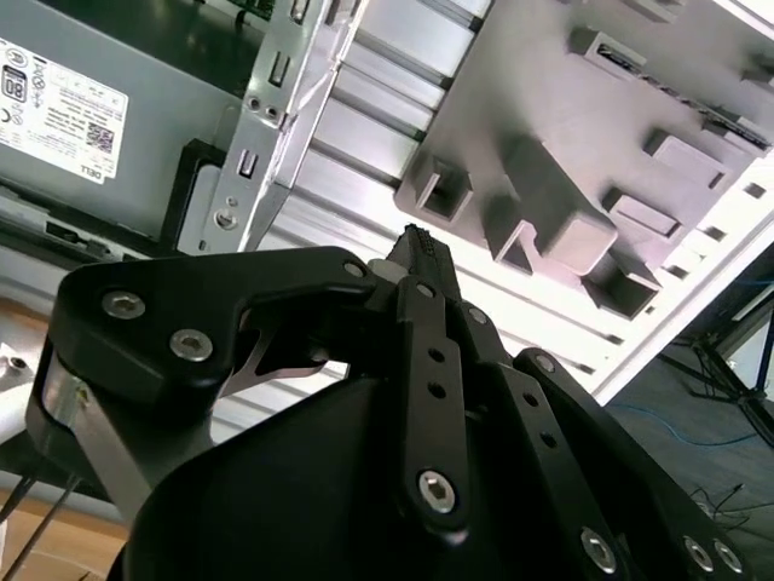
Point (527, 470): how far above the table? It's 0.294 m up.
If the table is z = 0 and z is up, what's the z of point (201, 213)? Its height is 0.166 m.
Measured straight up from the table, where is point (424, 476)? Its height is 0.302 m.
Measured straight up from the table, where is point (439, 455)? Its height is 0.298 m.
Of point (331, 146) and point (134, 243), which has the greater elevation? Point (134, 243) is higher.
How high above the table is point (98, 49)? Its height is 0.152 m.
